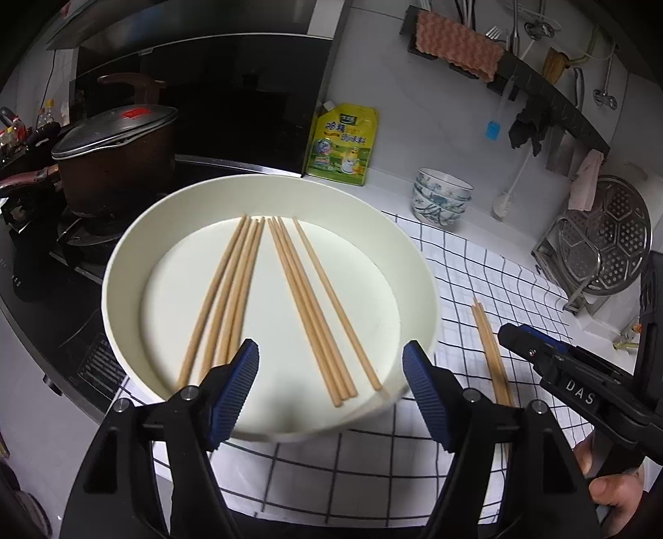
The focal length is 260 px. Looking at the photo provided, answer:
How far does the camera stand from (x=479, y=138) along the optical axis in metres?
0.433

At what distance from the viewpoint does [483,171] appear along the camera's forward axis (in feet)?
1.580

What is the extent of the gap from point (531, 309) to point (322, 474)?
1.507 ft

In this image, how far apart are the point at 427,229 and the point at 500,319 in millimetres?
201

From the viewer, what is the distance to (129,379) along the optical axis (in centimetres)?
15.5

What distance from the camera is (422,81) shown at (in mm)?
382

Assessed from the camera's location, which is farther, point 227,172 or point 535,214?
point 535,214

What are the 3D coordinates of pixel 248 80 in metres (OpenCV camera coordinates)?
(-0.159, -0.378, 0.356)

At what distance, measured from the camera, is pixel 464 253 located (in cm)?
41.9

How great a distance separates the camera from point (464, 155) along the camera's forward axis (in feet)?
1.539

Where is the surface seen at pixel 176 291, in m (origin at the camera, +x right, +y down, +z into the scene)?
(-0.149, 0.013, 0.212)

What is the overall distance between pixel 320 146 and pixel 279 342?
0.433 metres

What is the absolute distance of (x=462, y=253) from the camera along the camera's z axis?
0.418 metres

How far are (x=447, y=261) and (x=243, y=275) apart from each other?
324 mm

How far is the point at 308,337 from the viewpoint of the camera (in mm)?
213

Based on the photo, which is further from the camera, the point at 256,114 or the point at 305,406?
the point at 256,114

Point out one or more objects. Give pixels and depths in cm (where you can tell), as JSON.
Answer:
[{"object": "round cream tray", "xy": [124, 257], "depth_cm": 16.7}, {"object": "yellow seasoning pouch", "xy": [344, 145], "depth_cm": 48.4}, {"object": "metal steamer rack", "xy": [601, 245]}, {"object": "lidded dark pot", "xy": [112, 162]}]
